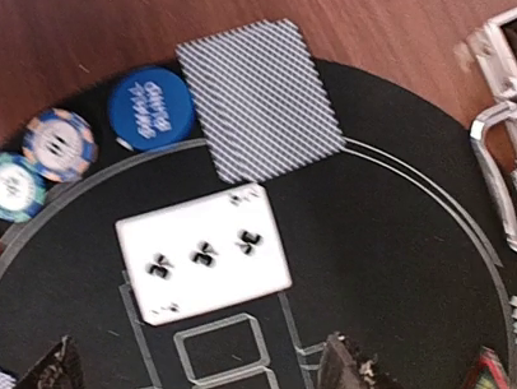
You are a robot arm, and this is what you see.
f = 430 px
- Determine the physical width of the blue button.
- 4.9 cm.
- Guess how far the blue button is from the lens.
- 25.0 cm.
